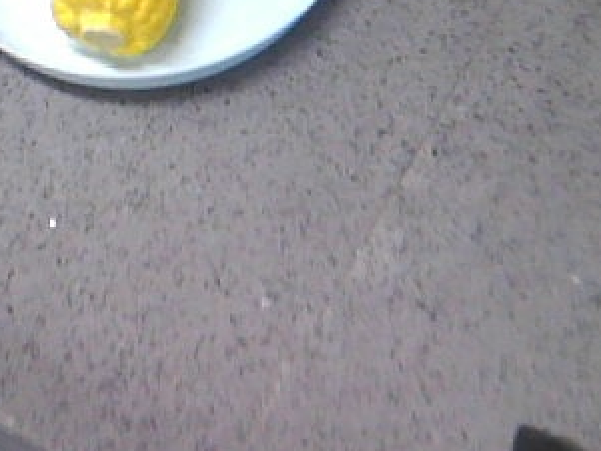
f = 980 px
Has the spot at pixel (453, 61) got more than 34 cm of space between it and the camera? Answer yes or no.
Yes
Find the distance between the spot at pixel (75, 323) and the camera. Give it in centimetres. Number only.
35.4
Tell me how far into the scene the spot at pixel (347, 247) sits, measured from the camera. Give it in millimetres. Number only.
377
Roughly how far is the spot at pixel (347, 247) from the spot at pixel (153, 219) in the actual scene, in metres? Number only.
0.075
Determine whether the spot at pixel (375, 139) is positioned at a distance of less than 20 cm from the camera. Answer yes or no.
No
